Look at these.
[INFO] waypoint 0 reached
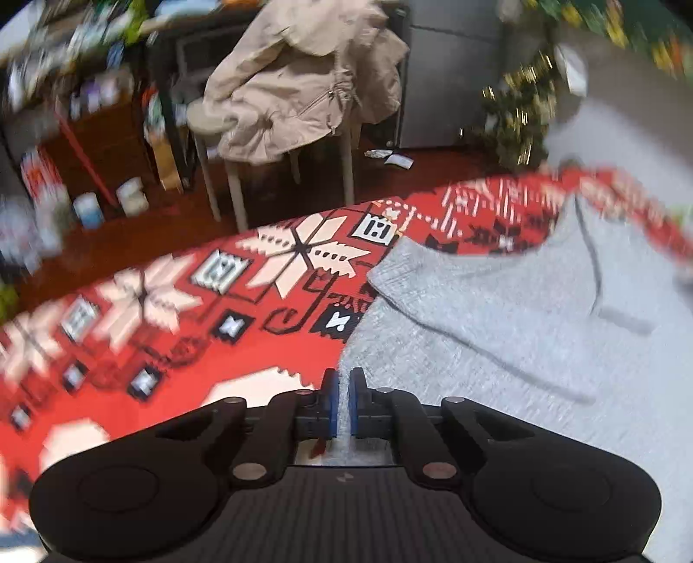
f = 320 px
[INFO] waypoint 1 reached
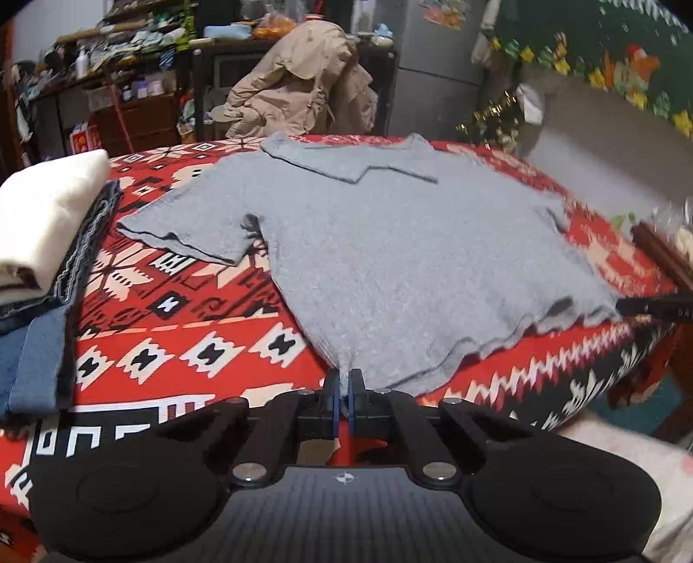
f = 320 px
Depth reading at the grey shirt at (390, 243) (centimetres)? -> 28.5 centimetres
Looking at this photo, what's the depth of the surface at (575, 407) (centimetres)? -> 18.6 centimetres
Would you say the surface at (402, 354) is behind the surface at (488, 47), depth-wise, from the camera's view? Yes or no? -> no
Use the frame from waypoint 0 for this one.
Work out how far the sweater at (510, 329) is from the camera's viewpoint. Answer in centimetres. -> 19.2 centimetres
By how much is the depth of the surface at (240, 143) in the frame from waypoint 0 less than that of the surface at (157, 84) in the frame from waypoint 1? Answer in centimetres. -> 57.7 centimetres
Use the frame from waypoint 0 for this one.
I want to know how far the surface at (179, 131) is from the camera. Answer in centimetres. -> 102.3 centimetres
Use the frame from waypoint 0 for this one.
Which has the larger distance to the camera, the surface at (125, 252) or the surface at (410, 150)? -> the surface at (410, 150)
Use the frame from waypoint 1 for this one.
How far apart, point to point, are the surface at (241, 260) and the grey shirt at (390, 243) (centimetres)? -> 13.1 centimetres
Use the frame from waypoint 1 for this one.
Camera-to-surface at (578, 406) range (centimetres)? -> 18.7 centimetres
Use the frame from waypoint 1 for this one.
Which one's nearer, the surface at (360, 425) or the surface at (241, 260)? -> the surface at (360, 425)
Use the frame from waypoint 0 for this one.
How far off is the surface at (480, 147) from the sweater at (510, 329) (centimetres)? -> 141.1 centimetres
